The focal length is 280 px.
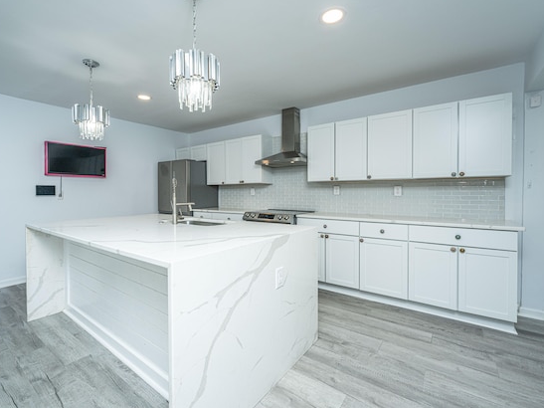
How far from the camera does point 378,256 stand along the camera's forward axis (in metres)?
2.94

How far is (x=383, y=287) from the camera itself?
293 cm

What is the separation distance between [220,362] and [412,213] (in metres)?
2.76

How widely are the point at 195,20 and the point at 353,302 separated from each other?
9.73 ft

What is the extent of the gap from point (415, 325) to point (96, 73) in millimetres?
3856

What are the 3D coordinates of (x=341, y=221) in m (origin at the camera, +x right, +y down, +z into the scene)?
(0.77, 0.19, 3.15)

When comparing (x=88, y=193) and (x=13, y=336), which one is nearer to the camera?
(x=13, y=336)

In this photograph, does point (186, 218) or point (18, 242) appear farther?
point (18, 242)

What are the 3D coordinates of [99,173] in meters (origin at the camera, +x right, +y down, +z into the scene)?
(-2.64, -0.46, 4.06)

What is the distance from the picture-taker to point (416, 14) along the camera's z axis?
1.93 meters

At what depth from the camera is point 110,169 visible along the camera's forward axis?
4.27 meters

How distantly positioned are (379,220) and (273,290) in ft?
5.45

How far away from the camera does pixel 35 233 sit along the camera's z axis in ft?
7.89

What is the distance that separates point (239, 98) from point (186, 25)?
1533 mm

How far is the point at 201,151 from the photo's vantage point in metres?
4.84

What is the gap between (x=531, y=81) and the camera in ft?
8.23

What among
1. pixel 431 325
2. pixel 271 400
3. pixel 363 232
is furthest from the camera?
pixel 363 232

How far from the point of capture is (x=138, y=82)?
291 cm

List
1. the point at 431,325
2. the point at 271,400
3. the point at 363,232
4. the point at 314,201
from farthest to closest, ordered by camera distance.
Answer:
the point at 314,201, the point at 363,232, the point at 431,325, the point at 271,400

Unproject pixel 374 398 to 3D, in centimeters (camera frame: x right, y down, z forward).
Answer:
(58, 110, 162)

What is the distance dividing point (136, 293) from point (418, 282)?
8.19 feet

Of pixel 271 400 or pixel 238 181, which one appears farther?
pixel 238 181

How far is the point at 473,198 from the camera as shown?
9.66 feet
